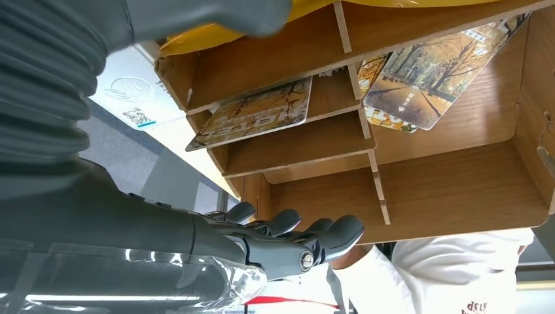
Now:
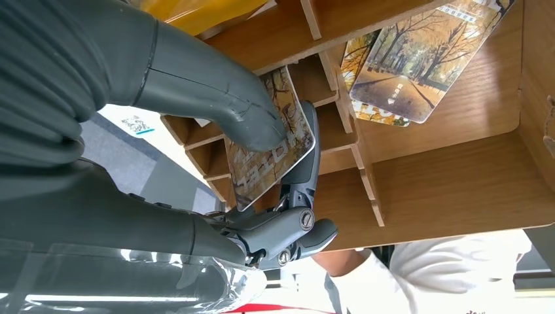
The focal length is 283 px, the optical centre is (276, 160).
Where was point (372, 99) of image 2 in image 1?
[384, 106]
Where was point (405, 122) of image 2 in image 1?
[412, 128]
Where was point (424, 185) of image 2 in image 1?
[428, 187]
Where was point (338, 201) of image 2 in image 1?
[347, 199]
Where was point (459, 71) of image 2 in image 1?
[466, 84]
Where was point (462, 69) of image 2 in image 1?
[469, 83]
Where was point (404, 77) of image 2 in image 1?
[416, 87]
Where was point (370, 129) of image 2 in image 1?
[379, 134]
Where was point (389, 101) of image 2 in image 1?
[400, 108]
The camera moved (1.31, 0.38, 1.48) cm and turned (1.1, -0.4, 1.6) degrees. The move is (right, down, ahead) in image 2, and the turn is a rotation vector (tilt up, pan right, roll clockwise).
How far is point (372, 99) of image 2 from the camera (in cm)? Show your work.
Match in image 1: (384, 106)
Lens distortion: small
Without the rotation = (384, 106) rotated by (-1.1, 0.4, -1.6) degrees = (384, 108)
Parallax in x = 384 - 372 = 12 px
Pixels from centre = 384 - 276 = 108 px
Depth = (focal length * move right - pixels from centre * move ahead) / parallax = (283 * 1.31 - 108 * 1.48) / 12 = (370.73 - 159.84) / 12 = 210.89 / 12 = 17.6 cm
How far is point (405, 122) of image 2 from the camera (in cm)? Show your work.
Match in image 1: (412, 128)
Lens distortion: small
Without the rotation = (412, 128) rotated by (-1.1, 0.4, -1.6) degrees = (413, 130)
Parallax in x = 413 - 405 = 8 px, too small to triangulate
Estimated depth ~ 18.7 cm
